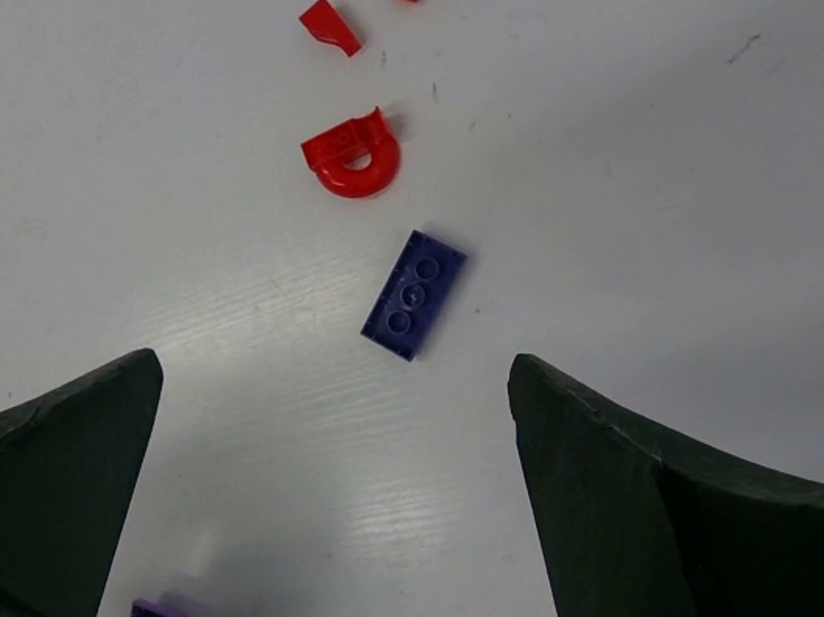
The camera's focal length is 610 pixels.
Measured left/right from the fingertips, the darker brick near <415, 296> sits 37 mm right.
